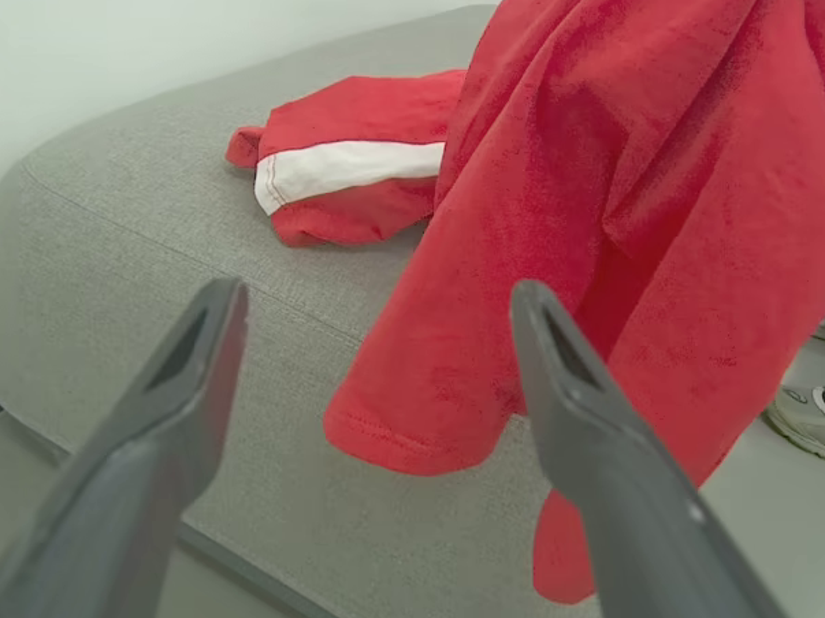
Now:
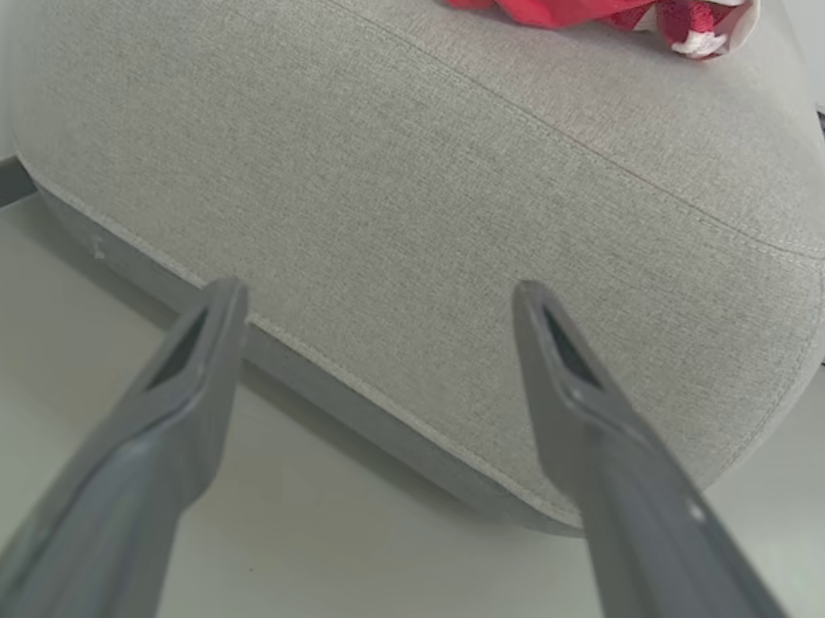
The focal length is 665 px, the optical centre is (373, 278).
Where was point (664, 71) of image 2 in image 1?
hidden
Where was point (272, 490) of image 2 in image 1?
out of view
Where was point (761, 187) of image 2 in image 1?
hidden
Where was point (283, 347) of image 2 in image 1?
[213, 538]
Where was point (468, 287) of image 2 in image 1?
[336, 486]
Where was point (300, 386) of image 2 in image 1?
[237, 568]
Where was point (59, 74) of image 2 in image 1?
[4, 327]
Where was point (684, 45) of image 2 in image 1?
hidden
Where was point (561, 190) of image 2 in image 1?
hidden
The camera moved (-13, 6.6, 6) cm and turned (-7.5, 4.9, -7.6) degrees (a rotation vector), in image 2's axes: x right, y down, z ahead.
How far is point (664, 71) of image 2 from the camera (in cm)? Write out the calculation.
Same point in image 1: hidden, so can't triangulate
Estimated depth ≈ 39.6 cm
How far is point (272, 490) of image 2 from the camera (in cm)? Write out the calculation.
Same point in image 1: out of view, so can't triangulate
Estimated depth ≈ 50.8 cm
